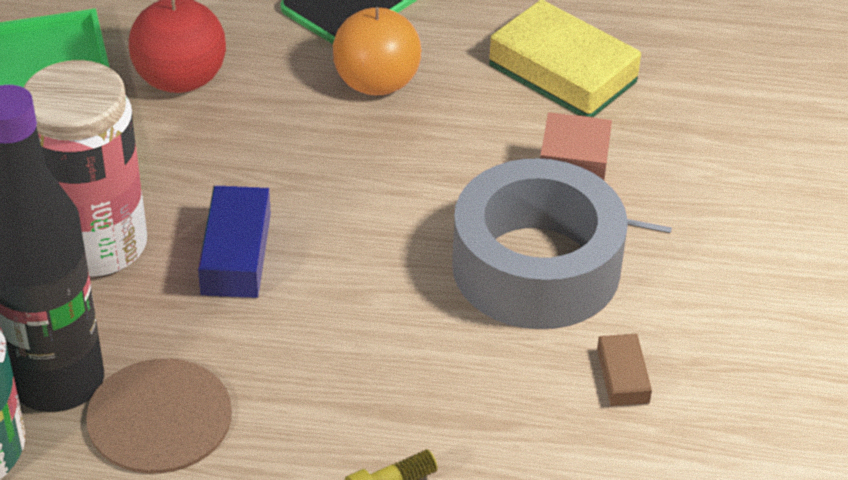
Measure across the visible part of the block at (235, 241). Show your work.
Physical size ≈ 4.1 cm
Endpoints: (204, 237), (265, 246)
Size in the image = √((265 - 204)² + (246 - 237)²) = 62 px
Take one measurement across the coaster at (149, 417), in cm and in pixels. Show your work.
Physical size ≈ 9.0 cm
Endpoints: (87, 428), (230, 404)
Size in the image = √((230 - 87)² + (428 - 404)²) = 145 px
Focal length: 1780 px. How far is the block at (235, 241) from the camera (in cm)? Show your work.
Distance from the camera = focal length × physical size / size in the image = 1780 × 4.1 / 62 = 117.7 cm
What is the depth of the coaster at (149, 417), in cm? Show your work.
Distance from the camera = focal length × physical size / size in the image = 1780 × 9.0 / 145 = 110.5 cm
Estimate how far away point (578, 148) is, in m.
1.24
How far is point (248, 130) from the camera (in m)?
1.31
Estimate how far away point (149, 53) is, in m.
1.30
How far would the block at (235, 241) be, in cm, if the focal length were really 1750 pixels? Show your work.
Distance from the camera = focal length × physical size / size in the image = 1750 × 4.1 / 62 = 115.7 cm
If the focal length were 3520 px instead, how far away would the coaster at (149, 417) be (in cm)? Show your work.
Distance from the camera = focal length × physical size / size in the image = 3520 × 9.0 / 145 = 218.5 cm
